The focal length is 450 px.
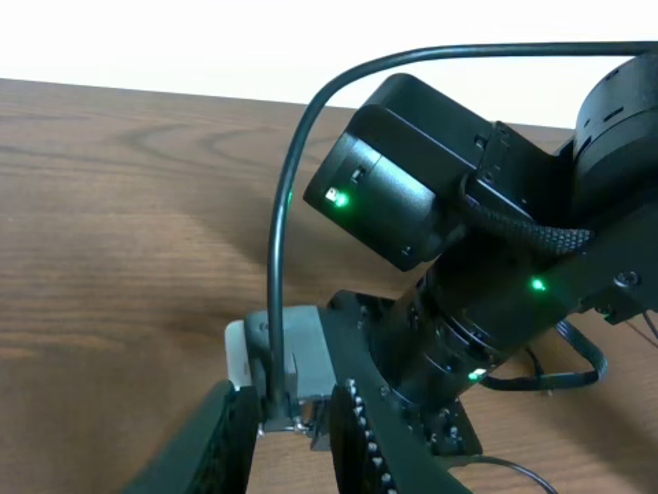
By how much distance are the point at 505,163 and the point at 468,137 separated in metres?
0.018

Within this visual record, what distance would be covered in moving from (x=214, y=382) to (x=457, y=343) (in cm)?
22.2

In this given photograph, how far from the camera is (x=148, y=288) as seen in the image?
1.274 feet

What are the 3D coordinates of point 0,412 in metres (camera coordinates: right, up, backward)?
(-0.231, -0.116, -0.293)

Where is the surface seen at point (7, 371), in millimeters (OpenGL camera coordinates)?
(-238, -92, -310)

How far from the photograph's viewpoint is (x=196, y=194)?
474 millimetres

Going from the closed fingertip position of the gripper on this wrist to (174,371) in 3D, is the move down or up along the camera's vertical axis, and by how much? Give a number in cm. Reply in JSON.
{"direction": "down", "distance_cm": 6.6}

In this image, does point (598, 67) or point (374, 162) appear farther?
point (598, 67)

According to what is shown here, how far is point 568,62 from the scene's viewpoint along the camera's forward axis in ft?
2.380

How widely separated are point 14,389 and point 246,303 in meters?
0.191

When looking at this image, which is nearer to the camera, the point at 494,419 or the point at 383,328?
the point at 383,328

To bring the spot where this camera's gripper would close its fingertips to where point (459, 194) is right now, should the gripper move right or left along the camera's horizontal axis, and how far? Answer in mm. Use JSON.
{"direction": "right", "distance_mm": 58}

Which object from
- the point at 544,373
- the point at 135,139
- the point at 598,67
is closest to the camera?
the point at 544,373

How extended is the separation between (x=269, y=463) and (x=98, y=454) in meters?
0.122

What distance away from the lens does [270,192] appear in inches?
20.11

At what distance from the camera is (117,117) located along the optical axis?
1.676 feet

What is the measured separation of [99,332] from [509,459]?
36.7 cm

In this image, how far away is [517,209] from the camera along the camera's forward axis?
0.550ft

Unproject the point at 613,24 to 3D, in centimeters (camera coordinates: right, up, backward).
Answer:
(42.0, 33.1, -68.9)

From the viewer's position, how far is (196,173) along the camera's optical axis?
0.493m

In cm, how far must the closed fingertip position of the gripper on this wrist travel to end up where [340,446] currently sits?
1.5

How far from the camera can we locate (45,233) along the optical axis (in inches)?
15.29

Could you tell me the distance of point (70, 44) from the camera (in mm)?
487

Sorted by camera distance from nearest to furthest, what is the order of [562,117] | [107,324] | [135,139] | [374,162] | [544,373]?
[374,162] → [107,324] → [544,373] → [135,139] → [562,117]

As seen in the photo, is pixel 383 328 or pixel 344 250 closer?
pixel 383 328

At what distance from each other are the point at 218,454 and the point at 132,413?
0.293 meters

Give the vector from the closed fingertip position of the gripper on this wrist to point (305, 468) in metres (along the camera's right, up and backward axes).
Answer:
(-0.011, -0.135, -0.243)
